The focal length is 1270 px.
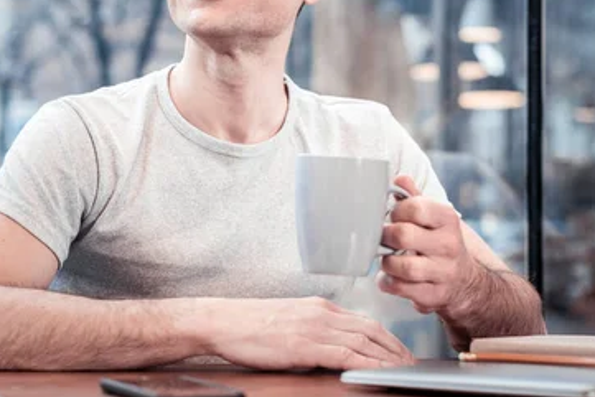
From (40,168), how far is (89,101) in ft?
0.54

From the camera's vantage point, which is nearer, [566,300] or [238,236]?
[238,236]

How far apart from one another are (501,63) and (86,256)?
12.3ft

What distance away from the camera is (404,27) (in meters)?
5.19

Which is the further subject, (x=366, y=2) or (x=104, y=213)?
(x=366, y=2)

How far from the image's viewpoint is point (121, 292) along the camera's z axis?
1565 mm

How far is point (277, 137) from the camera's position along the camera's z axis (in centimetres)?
166

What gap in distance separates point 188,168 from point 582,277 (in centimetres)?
451

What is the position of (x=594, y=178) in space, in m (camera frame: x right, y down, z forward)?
(1.37, -0.09, 5.88)

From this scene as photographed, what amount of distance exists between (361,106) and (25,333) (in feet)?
2.55

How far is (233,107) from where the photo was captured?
164 centimetres

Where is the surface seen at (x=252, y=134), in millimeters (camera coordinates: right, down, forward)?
(-58, -84, 1659)

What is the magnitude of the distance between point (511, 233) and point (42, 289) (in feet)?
9.81

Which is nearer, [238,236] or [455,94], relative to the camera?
[238,236]

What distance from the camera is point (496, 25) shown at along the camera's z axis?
17.5ft

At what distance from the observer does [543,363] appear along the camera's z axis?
1068 millimetres

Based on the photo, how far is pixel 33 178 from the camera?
1437 millimetres

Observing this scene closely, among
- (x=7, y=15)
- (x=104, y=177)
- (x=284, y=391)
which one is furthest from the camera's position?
(x=7, y=15)

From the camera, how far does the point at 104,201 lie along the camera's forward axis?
1.52m

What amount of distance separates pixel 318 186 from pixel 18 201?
0.42 m

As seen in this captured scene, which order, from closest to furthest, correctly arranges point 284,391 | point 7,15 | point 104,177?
point 284,391 → point 104,177 → point 7,15

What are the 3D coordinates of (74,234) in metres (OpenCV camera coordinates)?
(-0.26, 0.04, 1.50)

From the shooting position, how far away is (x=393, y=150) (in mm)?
1813
